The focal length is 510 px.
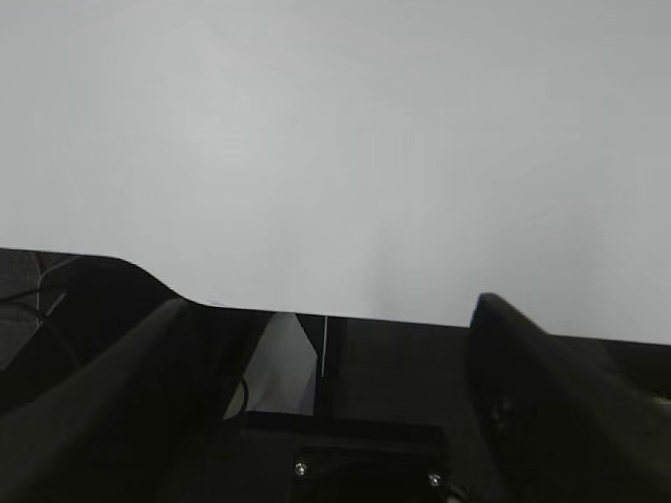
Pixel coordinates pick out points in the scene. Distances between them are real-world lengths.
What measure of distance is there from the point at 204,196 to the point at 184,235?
26 millimetres

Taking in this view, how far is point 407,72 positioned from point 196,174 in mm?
130

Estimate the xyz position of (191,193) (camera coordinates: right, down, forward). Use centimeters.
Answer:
(-8.3, -2.2, 29.3)

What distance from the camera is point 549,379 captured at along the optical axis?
0.085m

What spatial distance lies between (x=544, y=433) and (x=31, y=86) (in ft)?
1.024

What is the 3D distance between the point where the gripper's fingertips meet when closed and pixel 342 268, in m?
0.172

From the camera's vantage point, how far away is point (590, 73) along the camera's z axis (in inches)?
10.80

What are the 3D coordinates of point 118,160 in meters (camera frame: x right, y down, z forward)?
(-0.124, -0.041, 0.293)

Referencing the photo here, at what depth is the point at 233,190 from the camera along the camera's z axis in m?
0.291

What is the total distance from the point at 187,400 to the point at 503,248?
0.215 meters

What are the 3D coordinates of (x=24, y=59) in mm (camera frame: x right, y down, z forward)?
(-175, -97, 289)

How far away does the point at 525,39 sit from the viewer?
27.4 centimetres

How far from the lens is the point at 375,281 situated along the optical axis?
0.292 m

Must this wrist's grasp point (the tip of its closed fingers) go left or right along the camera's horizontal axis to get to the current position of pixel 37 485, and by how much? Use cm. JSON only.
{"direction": "left", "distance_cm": 3.2}

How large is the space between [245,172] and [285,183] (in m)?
0.023

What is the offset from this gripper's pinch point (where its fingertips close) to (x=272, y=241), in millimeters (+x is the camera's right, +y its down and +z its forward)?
(-36, -20, 172)

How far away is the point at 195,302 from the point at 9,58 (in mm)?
171

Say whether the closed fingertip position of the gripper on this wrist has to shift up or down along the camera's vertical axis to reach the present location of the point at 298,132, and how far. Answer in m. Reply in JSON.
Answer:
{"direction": "up", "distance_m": 0.081}

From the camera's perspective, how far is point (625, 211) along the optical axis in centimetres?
28.1

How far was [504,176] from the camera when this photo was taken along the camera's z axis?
282 mm

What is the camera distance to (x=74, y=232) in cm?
29.8

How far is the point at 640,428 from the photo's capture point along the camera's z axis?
0.070m
